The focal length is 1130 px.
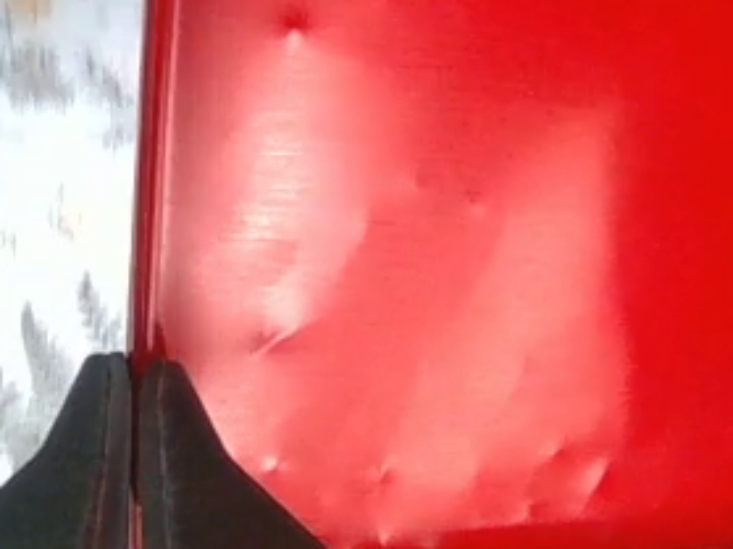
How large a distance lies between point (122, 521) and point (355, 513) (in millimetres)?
103

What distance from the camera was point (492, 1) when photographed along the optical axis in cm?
17.0

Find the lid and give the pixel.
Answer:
(721, 66)

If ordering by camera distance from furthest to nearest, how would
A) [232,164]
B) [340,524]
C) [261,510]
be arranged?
[340,524] > [232,164] > [261,510]

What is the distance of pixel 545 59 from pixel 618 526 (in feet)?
0.288

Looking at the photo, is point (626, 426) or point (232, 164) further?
point (626, 426)

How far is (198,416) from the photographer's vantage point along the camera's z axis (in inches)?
4.61

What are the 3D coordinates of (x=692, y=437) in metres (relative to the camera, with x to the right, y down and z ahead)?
(0.056, 0.028, 0.212)

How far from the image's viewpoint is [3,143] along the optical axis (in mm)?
309

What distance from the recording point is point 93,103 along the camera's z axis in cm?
31.5

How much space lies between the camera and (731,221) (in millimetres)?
199

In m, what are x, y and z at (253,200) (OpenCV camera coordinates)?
(-0.017, -0.011, 0.165)

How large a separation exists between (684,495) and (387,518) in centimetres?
5.7

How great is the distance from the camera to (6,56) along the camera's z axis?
30.1 centimetres

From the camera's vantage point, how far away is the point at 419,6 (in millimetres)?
166

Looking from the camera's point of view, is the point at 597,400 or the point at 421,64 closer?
the point at 421,64

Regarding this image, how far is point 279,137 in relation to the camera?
164 mm

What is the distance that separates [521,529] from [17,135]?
0.183 meters
